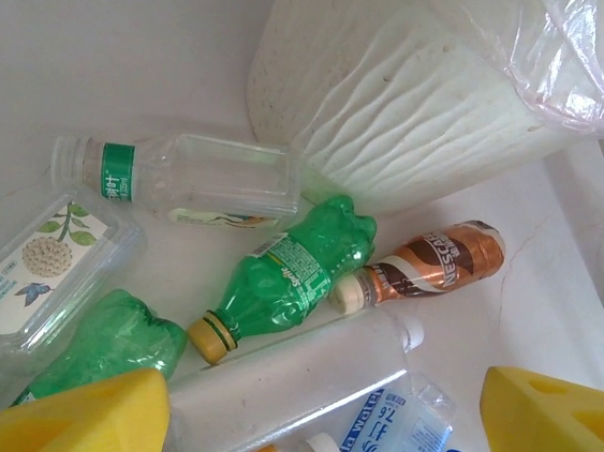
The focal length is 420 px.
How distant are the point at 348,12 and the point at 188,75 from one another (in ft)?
0.620

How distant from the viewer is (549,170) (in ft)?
1.803

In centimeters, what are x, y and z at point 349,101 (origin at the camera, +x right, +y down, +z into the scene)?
(2.9, -7.6, 25.7)

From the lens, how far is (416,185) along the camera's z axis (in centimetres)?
30.6

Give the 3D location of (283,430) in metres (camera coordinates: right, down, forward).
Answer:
(-0.011, 0.128, 0.262)

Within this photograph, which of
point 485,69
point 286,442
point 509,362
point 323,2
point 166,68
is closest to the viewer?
point 485,69

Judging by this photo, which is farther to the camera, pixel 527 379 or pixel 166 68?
pixel 166 68

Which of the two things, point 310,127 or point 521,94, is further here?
point 310,127

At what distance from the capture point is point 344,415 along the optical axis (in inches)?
13.00

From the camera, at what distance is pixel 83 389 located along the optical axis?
0.269ft

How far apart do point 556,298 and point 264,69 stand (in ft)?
1.363

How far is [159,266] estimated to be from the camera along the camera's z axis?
30.9cm

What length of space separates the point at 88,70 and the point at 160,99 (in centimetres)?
5.5

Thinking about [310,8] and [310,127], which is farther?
[310,127]

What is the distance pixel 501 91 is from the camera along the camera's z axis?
19.6 centimetres

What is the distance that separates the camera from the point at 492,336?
423mm

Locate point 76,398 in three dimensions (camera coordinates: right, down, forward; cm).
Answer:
(-4.1, 3.2, 7.7)

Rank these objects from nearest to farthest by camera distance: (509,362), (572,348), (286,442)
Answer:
(286,442), (509,362), (572,348)

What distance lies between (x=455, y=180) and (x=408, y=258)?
0.086 metres

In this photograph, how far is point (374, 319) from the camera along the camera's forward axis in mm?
309

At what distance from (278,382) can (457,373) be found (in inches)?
8.27

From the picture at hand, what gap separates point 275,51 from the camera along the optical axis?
30.9 cm

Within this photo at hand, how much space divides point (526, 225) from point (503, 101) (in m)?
0.347
